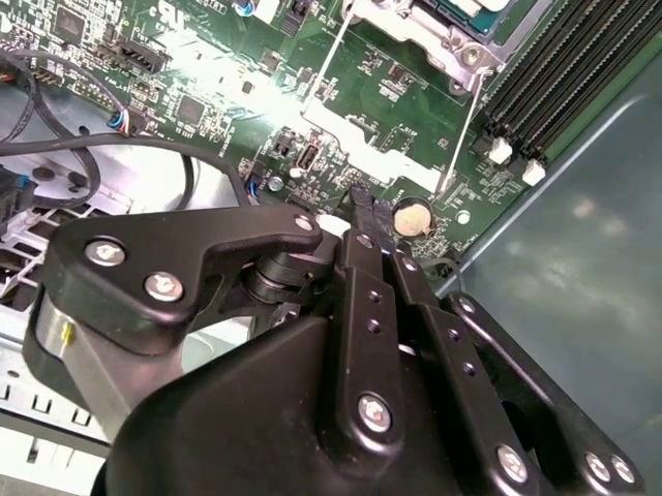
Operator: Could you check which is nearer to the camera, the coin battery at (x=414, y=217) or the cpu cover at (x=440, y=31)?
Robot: the cpu cover
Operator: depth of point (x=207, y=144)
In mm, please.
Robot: approximately 204 mm
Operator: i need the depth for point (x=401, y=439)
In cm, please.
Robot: approximately 6.2 cm
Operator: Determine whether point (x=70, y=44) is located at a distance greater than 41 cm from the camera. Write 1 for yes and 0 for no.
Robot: 0
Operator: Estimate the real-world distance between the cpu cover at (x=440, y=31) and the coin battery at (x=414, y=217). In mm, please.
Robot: approximately 88 mm
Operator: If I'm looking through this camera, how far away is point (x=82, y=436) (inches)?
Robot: approximately 8.1 in
